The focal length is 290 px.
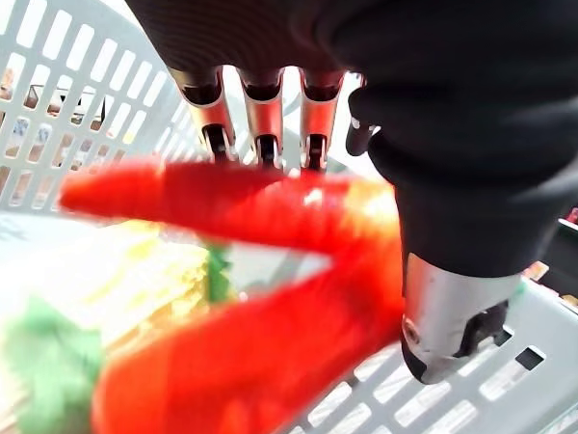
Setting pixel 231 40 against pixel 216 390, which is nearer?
pixel 231 40

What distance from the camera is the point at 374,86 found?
0.064 meters

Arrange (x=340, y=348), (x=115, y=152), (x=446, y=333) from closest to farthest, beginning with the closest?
1. (x=446, y=333)
2. (x=340, y=348)
3. (x=115, y=152)

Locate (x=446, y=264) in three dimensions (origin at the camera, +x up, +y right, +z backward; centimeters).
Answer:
(-1.3, 4.3, -7.7)

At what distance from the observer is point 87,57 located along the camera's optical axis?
0.240 metres

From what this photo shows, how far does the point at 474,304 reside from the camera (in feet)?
0.263

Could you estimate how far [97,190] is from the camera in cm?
12.4

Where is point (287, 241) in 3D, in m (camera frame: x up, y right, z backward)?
(-0.012, -0.001, -0.138)

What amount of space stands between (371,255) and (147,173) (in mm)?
106

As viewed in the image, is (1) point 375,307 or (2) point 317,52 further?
(1) point 375,307

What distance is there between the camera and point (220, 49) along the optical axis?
0.268 feet

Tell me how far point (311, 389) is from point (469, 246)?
91 mm

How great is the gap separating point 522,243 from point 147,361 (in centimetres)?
13.2

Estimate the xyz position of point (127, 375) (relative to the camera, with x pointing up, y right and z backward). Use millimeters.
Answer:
(-62, -62, -113)

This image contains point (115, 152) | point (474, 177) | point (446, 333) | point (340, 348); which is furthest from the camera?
point (115, 152)

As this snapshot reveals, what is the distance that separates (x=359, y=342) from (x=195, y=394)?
7.1cm

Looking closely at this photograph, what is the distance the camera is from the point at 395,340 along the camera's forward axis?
13.3 centimetres

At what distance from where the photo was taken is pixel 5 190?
0.256 m

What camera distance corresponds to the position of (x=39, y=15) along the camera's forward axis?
0.209 metres

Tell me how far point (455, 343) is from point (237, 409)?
8.5 cm

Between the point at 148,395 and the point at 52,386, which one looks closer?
the point at 148,395

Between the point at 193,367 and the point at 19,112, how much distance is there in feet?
0.821

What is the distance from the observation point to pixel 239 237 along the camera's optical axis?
0.139 m
